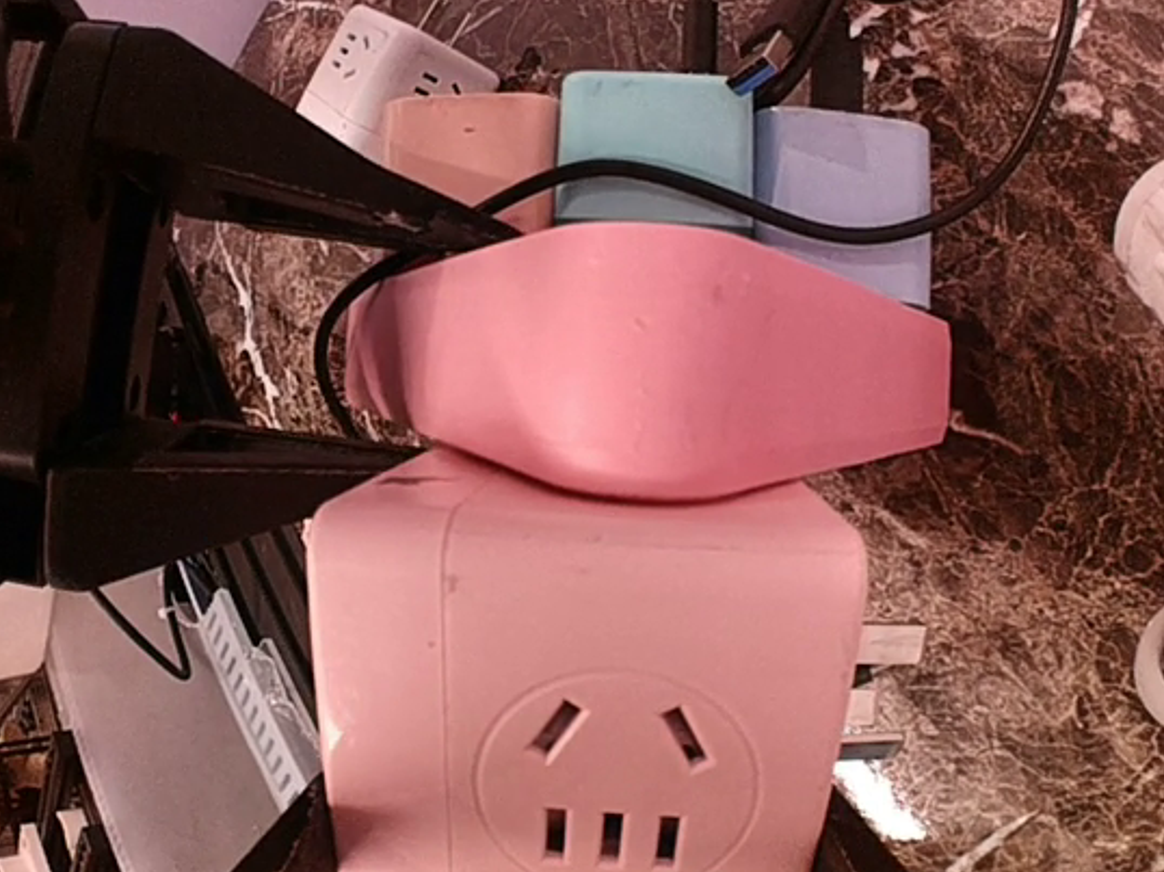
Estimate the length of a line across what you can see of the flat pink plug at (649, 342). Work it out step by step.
Actual size ≈ 3.0 cm
Edges: (649, 226), (649, 500)
Apparent size = 500 - 226 = 274 px
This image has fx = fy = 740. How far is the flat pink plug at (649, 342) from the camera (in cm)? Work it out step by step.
Distance from the camera = focal length * actual size / apparent size = 740 * 3.0 / 274 = 8.1 cm
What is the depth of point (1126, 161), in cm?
14.7
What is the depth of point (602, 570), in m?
0.070
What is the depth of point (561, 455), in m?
0.080
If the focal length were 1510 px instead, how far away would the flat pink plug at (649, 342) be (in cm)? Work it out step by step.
Distance from the camera = focal length * actual size / apparent size = 1510 * 3.0 / 274 = 16.5 cm
